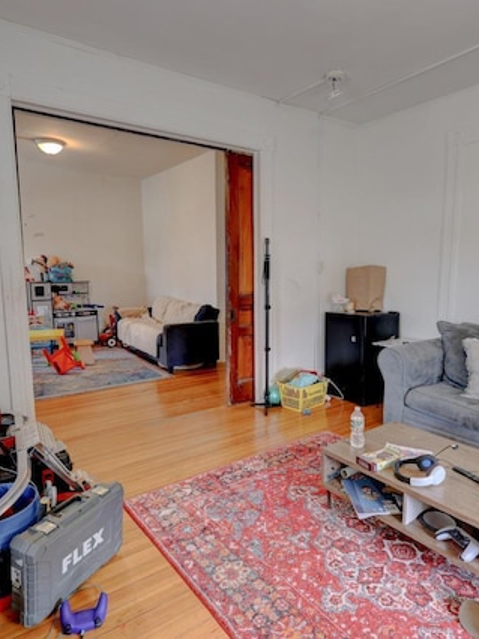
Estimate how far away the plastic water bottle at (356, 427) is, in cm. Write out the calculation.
Endpoints: (357, 405), (357, 449)
True size ≈ 22.5 cm
Size in pixels = 449 - 405 = 44 px
Focal length ≈ 420 px
Depth = focal length × true size / size in pixels = 420 × 22.5 / 44 = 214.8 cm
